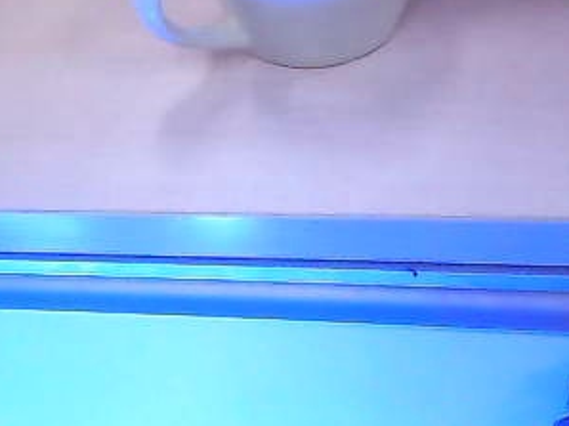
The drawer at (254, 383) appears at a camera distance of 40.0 cm.
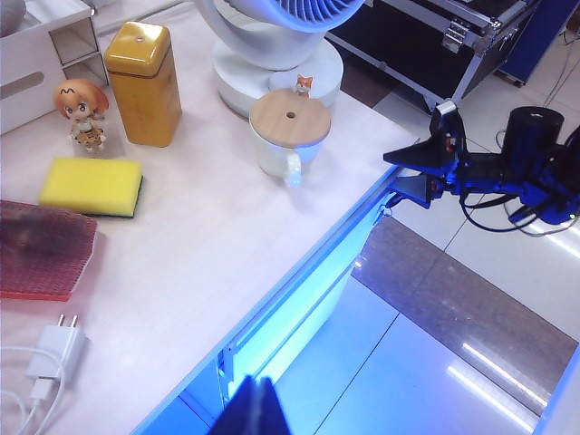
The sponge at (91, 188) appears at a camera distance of 48.7 cm.
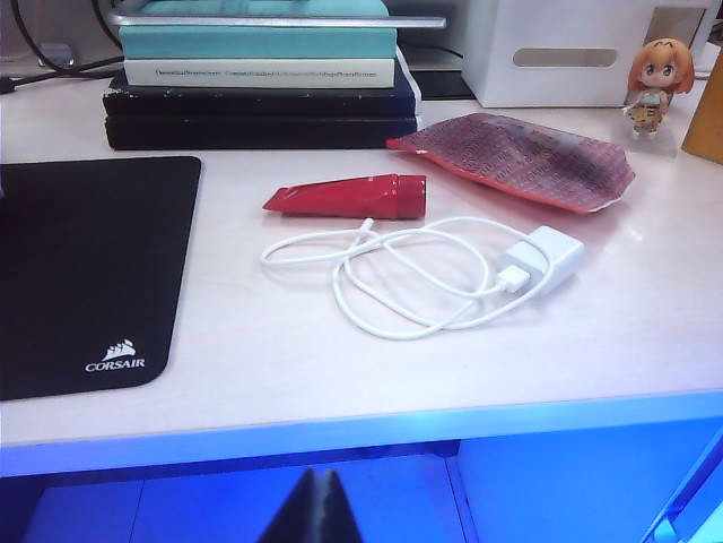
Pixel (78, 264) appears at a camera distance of 33.7 cm.
